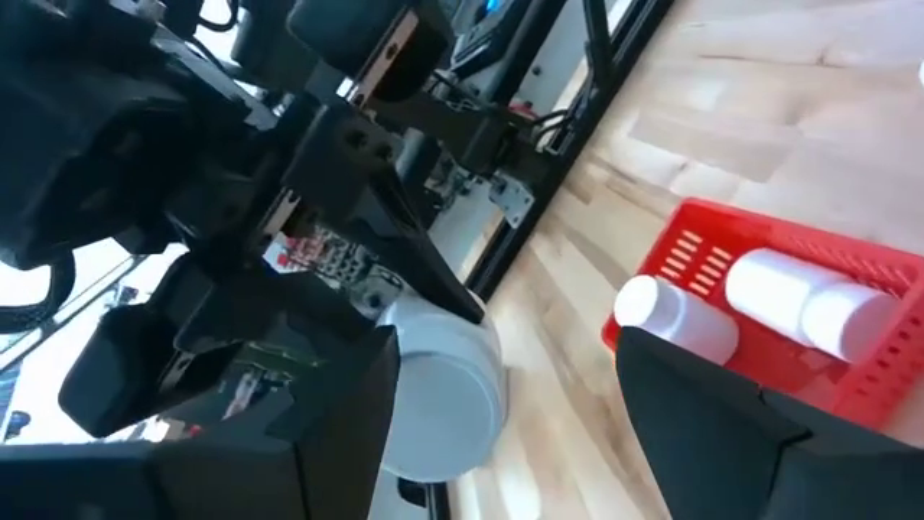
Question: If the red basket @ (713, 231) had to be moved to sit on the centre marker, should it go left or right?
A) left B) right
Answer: A

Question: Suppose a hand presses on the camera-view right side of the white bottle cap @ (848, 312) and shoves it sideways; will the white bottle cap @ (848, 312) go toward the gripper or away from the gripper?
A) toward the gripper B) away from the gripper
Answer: A

